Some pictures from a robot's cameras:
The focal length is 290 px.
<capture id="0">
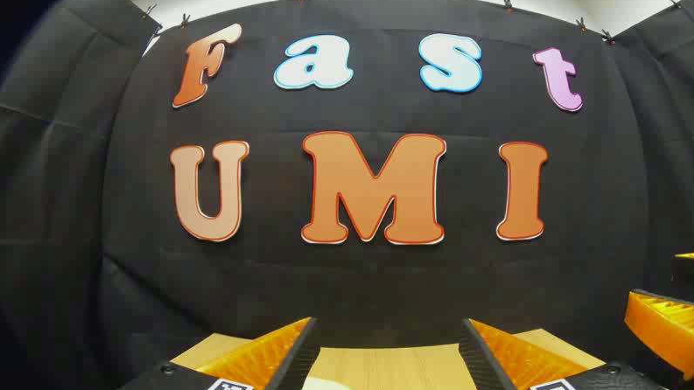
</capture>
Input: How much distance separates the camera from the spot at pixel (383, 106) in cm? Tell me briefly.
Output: 77.8 centimeters, roughly.
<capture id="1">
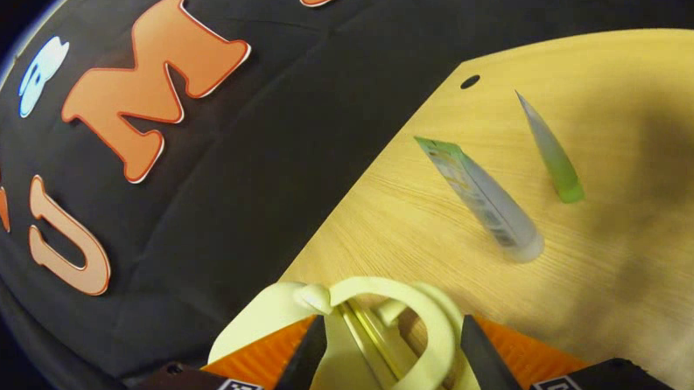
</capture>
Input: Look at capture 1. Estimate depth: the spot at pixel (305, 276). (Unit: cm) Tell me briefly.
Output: I'd say 58.1 centimeters.
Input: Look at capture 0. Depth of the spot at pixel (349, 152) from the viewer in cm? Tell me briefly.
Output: The spot at pixel (349, 152) sits about 78.4 centimeters away.
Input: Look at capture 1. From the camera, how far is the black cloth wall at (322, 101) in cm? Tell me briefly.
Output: 62.5 centimeters from the camera.
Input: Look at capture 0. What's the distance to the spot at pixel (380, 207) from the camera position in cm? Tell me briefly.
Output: Depth: 76.9 centimeters.
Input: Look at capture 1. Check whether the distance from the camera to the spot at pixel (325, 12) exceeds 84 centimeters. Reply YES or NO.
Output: NO
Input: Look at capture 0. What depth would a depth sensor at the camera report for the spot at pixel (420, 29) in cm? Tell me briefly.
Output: Approximately 77.0 centimeters.
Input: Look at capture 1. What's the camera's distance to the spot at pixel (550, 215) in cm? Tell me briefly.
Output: Around 21.9 centimeters.
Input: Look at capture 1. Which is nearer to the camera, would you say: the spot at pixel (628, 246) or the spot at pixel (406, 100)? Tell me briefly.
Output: The spot at pixel (628, 246) is in front.
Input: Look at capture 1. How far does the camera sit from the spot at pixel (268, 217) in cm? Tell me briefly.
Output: 66.0 centimeters from the camera.
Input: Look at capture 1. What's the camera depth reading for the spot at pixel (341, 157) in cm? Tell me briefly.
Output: That's 68.2 centimeters.
